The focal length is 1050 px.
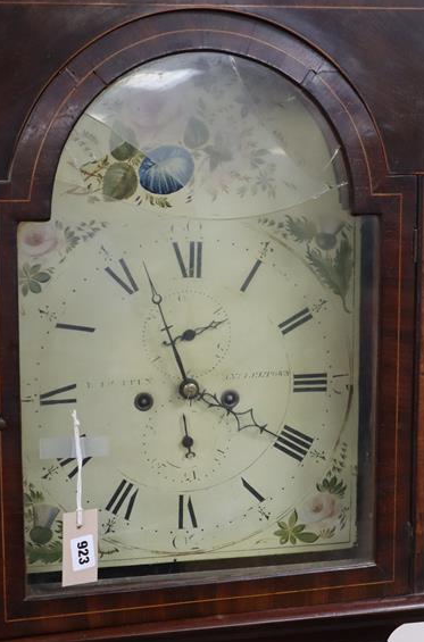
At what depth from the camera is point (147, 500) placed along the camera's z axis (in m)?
1.14

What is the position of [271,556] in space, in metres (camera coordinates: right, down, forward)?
(0.07, 0.26, 1.17)

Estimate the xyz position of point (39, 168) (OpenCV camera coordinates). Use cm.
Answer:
(-17, -15, 105)

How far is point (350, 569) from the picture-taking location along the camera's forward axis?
1.17m

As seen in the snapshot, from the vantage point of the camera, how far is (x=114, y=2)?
41.4 inches

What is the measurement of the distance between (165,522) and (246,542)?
3.8 inches

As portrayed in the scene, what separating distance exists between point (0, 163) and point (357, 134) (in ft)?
1.23

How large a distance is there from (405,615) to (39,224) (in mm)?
597

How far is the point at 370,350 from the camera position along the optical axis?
1.17 meters

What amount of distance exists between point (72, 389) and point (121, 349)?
7 cm

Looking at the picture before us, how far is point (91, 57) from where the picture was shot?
105 cm

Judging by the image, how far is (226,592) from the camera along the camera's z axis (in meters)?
1.13

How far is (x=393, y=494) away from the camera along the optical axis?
1.17 meters

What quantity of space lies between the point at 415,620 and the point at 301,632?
0.13 metres

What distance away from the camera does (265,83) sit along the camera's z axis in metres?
1.11

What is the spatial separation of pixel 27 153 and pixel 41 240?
0.29ft

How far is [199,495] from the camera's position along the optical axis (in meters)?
1.15

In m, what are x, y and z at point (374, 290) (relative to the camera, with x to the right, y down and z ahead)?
(0.18, -0.03, 1.16)
